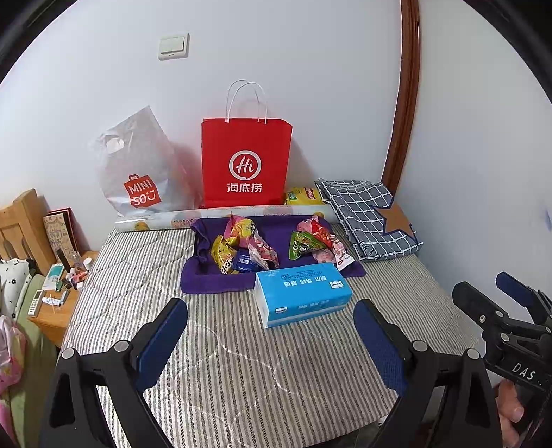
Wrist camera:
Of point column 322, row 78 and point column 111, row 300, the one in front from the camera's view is point column 111, row 300.
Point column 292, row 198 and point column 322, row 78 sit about 16.3in from each other.
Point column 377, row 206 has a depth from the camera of 26.2in.
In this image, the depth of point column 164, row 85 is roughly 18.6in.
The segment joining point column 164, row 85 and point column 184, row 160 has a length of 10.0in.
